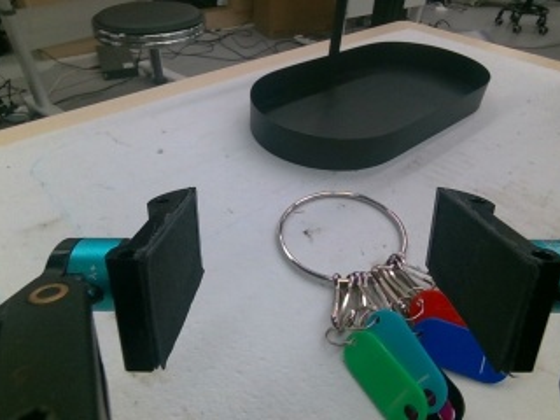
(1) State how much farther from the camera the surface at (335, 95) is than the tags at (401, 350).
Solution: 25.7 cm
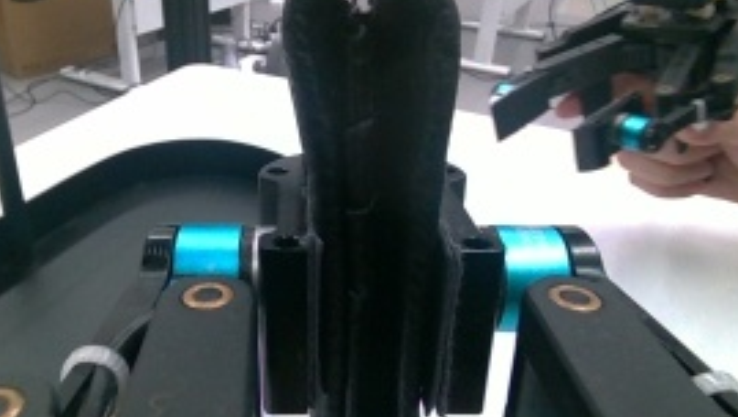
(2) State how much farther from the camera the surface at (489, 42) is than the flat black strap at (369, 212).
Solution: 258.1 cm
